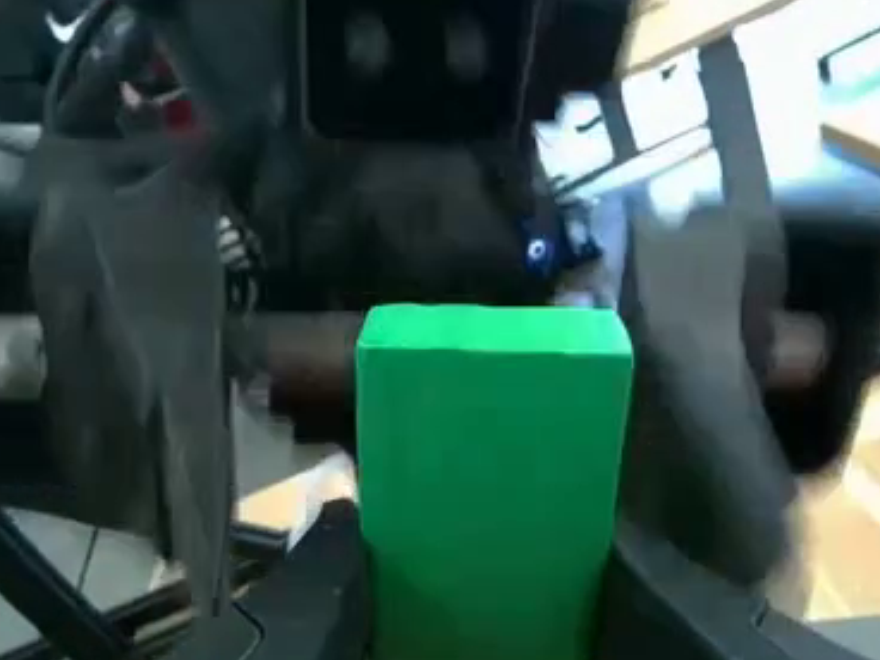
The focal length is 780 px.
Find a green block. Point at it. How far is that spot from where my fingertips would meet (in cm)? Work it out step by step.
Where the fingertips would meet: at (489, 550), depth: about 10.9 cm
Green block: at (493, 383), depth: about 8.2 cm
Forward = object depth - fingertip depth = 8.2 - 10.9 = -2.7 cm
Right of the fingertips: about -0.2 cm
Down from the fingertips: about -2.2 cm
Straight-line distance = sqrt(forward^2 + right^2 + down^2) = sqrt((-2.7)^2 + (-0.2)^2 + (-2.2)^2) = 3.5 cm
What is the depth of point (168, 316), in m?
0.125
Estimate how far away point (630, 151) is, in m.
3.153
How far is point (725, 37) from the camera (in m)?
1.791
